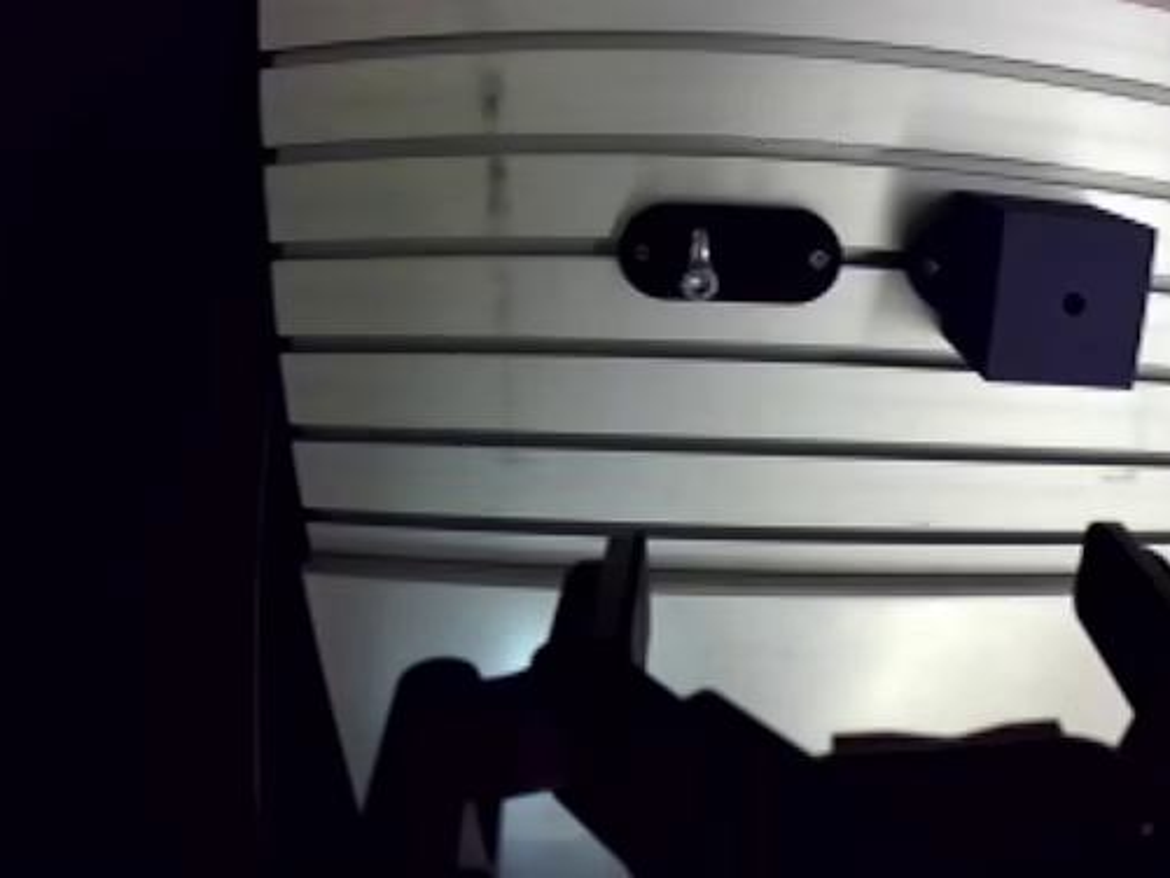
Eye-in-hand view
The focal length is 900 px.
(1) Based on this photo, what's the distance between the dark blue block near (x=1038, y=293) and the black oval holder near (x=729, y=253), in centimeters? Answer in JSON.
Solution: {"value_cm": 14.0}
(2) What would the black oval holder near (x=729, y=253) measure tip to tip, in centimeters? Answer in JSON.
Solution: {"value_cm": 10.6}
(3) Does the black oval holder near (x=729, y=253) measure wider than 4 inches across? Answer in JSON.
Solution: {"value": false}
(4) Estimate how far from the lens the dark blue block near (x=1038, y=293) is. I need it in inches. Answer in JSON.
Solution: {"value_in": 14.1}
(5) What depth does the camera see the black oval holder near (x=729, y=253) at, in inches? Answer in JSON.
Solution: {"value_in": 16.0}
